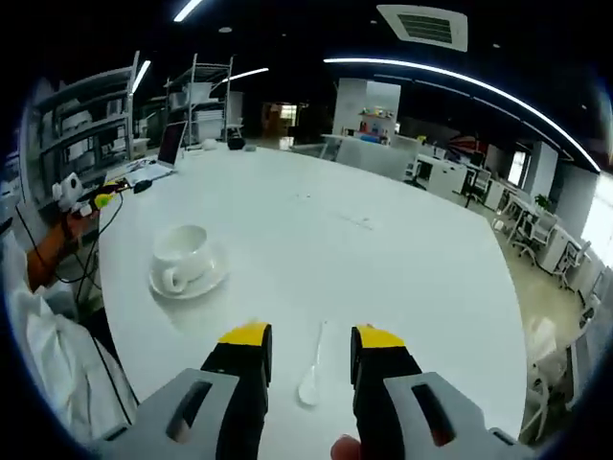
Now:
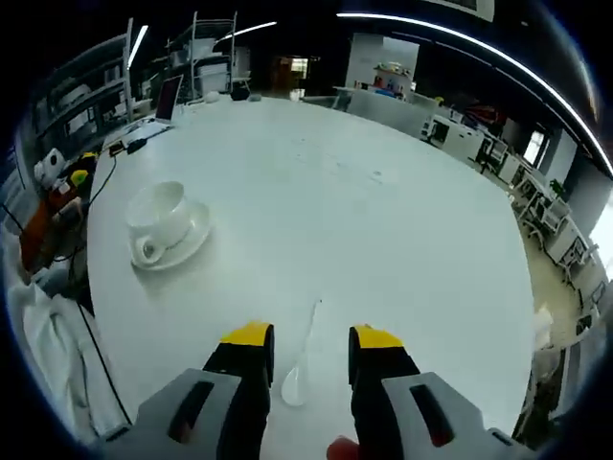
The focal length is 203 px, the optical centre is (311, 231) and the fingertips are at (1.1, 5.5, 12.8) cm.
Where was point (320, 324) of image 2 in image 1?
[326, 340]
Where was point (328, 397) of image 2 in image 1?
[332, 399]
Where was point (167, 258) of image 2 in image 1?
[189, 289]
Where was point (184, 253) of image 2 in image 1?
[206, 286]
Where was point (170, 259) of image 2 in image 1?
[192, 290]
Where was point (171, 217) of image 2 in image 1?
[196, 254]
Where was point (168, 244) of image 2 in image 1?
[190, 278]
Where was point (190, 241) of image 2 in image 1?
[210, 276]
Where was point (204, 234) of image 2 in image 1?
[223, 270]
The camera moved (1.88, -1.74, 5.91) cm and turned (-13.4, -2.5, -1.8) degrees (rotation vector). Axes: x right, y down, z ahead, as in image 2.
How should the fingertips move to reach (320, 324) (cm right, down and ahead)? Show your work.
In image 1: (326, 340)
Lens distortion: too large to triangulate
Depth by eye: about 20.3 cm
Right of the camera: about 1.0 cm
Down from the camera: about 10.1 cm
Offset = (right, down, depth) - fingertips = (1.0, 10.1, 20.3) - (1.1, 5.5, 12.8) = (-0.1, 4.6, 7.5) cm
Would the fingertips close on that exact spot? no
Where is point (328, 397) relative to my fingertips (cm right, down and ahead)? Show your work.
In image 1: (332, 399)
Lens distortion: large, but it has little effect on this depth
Without the rotation = (332, 399) rotated by (13.4, 2.5, 1.8) degrees = (334, 332)
Parallax in y = 332 - 397 = -65 px
Pixels from centre = 332 - 231 = 101 px
Depth = (focal length * move down - pixels from centre * move ahead) / parallax = (203 * (-1.74) - 101 * 5.91) / (-65) = (-353.22 - 596.91) / (-65) = -950.13 / (-65) = 14.6 cm
Right of the camera: about 1.6 cm
Down from the camera: about 15.9 cm
Offset = (right, down, depth) - fingertips = (1.6, 15.9, 14.6) - (1.1, 5.5, 12.8) = (0.5, 10.4, 1.8) cm
Would the fingertips close on that exact spot? no
